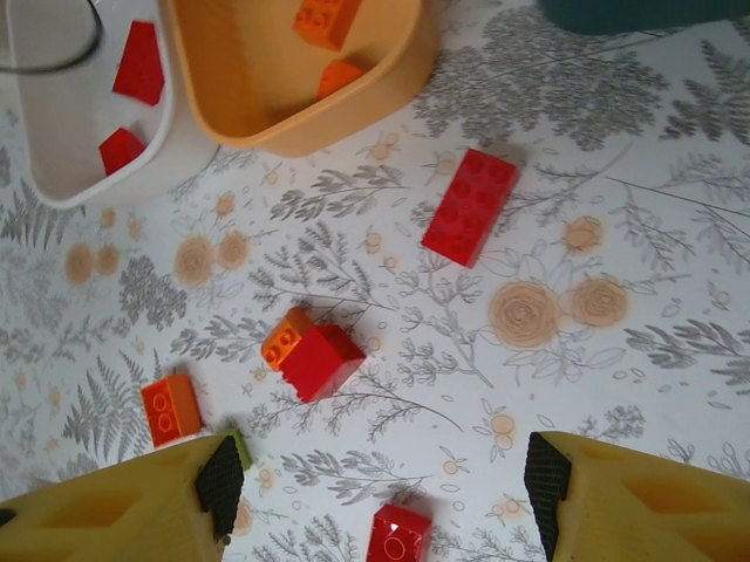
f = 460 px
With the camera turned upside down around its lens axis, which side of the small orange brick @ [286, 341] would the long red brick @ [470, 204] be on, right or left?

left

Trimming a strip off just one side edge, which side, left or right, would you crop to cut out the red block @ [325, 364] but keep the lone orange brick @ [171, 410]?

right

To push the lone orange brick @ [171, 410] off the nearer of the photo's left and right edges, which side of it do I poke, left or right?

right

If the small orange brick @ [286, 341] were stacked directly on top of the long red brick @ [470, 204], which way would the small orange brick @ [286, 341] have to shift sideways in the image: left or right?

right

